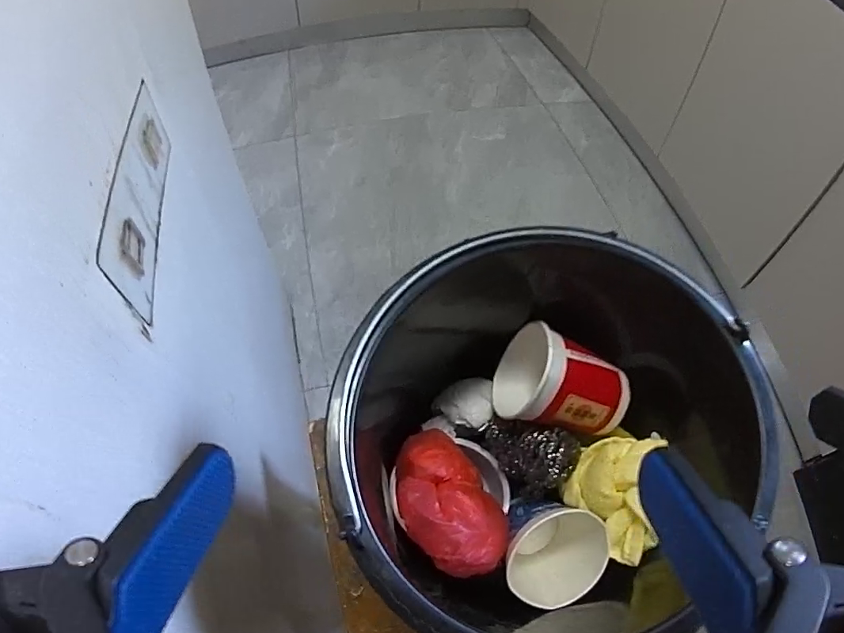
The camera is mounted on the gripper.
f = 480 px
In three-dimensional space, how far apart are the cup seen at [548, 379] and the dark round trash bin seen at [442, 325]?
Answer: 7.4 centimetres
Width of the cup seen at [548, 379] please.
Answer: 5.7 centimetres
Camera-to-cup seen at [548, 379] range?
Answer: 29.0 centimetres
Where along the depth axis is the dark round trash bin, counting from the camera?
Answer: 30.3 centimetres
